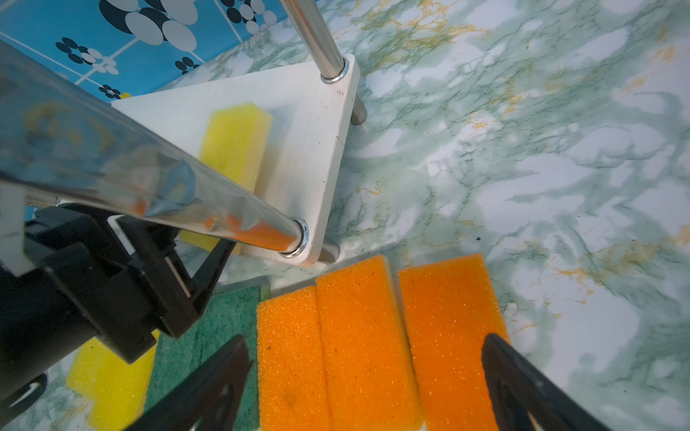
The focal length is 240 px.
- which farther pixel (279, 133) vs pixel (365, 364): pixel (279, 133)
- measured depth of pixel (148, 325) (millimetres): 131
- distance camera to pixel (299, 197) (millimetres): 207
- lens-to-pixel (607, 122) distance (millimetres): 200
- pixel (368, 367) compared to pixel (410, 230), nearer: pixel (368, 367)
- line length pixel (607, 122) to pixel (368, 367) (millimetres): 270
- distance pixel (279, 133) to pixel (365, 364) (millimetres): 210
